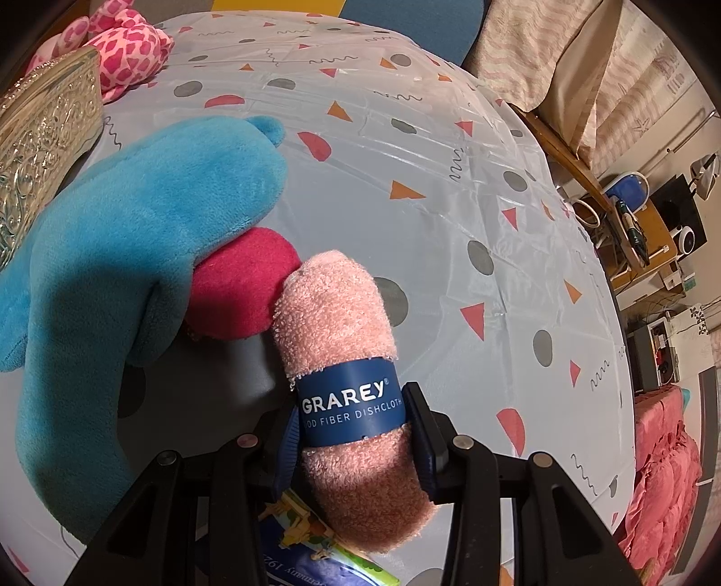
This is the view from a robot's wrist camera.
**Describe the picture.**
A black gripper is positioned around a banded pink roll beside soft toys on a table covered with a sheet of colorful shapes, in a furnished room.

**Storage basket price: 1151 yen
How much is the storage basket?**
The storage basket costs 1151 yen.

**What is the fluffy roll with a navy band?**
A rolled pink dishcloth

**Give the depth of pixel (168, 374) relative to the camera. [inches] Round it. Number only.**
4

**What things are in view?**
A blue plush toy, a rolled pink dishcloth, a pink spotted plush, a silvery embossed object, a dark pink round object and a colorful packet are on a patterned table cover, with curtains and furniture beyond.

